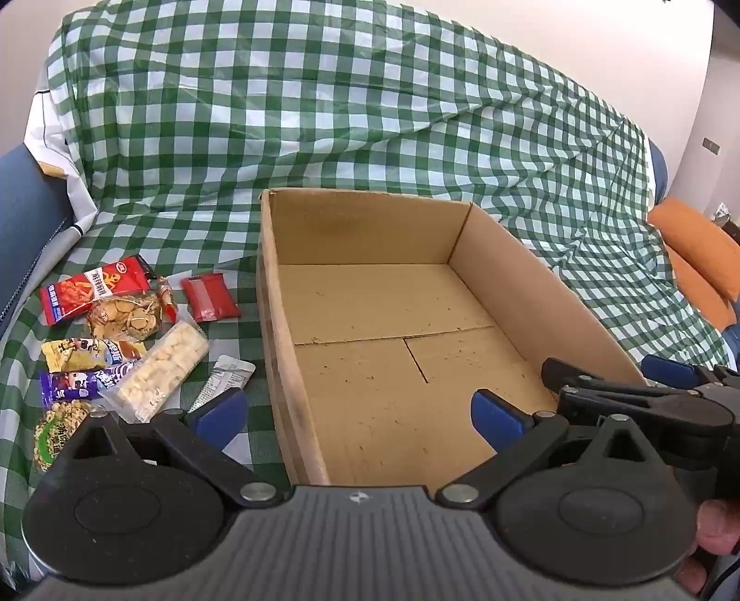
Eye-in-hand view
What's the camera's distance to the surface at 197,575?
roughly 3.6 cm

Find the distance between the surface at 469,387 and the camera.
roughly 32.8 cm

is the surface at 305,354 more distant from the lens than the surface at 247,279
no

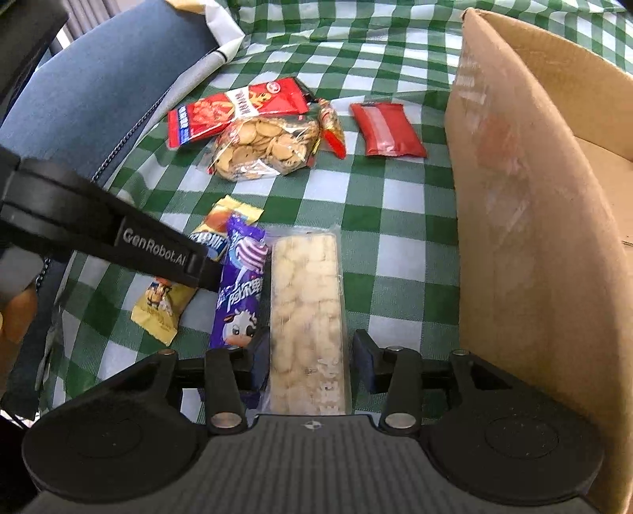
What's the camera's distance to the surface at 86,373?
roughly 16.1 cm

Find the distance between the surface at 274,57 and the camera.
roughly 33.8 cm

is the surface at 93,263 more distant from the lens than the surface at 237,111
no

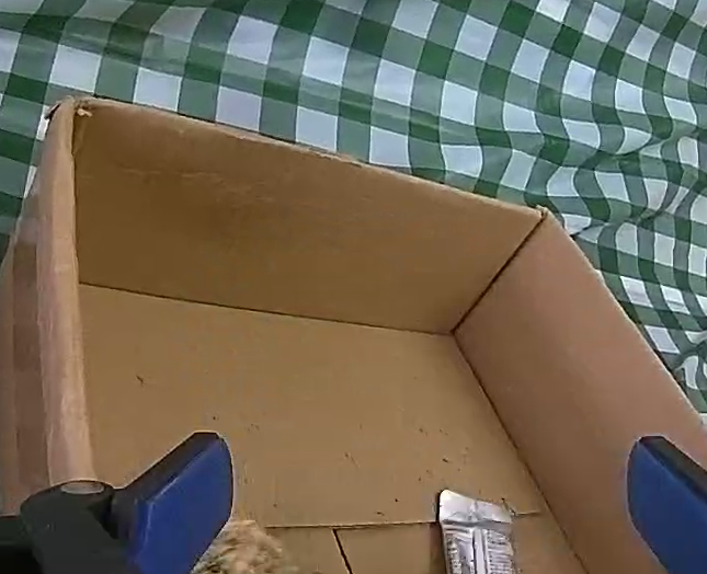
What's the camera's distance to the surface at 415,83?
roughly 65.0 cm

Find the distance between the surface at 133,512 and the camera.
roughly 10.6 cm

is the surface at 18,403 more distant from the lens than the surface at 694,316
no

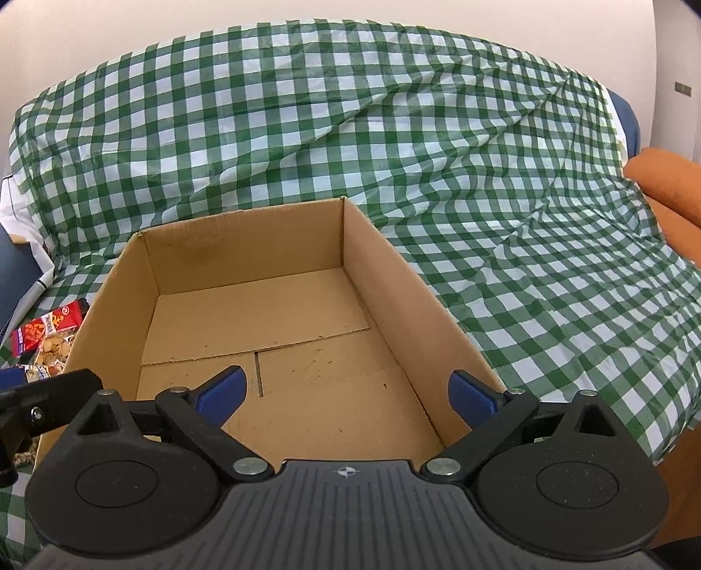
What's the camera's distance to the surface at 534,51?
roughly 66.9 cm

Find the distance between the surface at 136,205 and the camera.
roughly 53.5 cm

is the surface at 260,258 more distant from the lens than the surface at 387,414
yes

